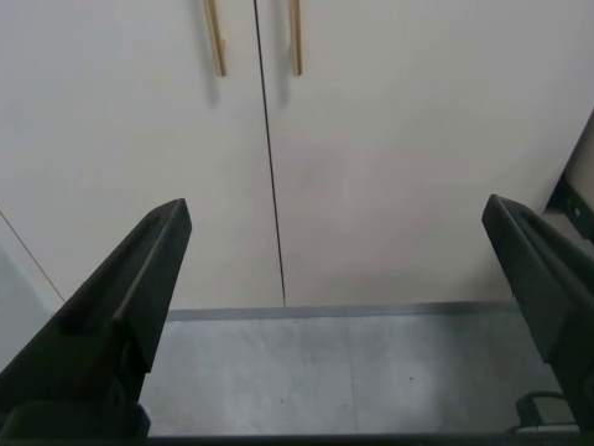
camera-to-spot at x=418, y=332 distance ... 78.7 cm.
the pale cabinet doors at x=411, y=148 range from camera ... 49.8 cm.
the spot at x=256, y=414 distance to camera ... 69.2 cm.
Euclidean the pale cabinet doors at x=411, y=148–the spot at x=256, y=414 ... 51.2 cm.
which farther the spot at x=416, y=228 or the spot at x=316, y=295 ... The spot at x=316, y=295.
